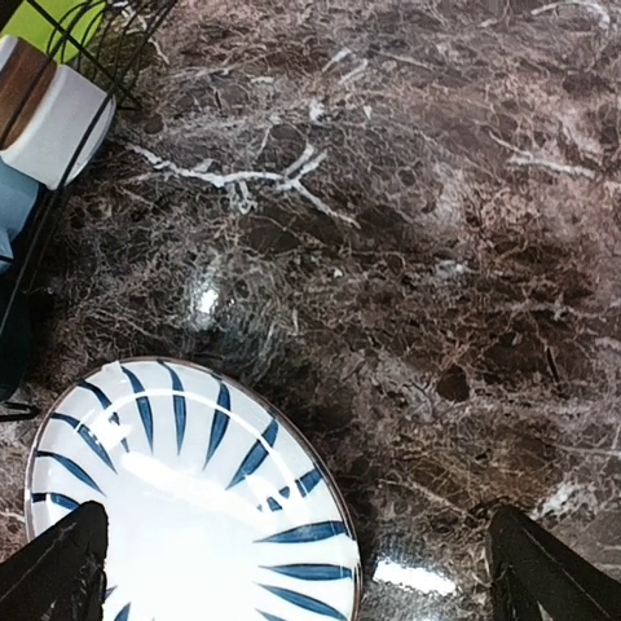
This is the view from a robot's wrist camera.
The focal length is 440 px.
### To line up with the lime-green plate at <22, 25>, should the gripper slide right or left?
Left.

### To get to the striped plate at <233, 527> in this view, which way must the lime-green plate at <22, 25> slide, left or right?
Right.

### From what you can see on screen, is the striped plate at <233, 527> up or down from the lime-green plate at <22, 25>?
Down.

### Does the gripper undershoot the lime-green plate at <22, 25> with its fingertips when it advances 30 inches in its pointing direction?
No.

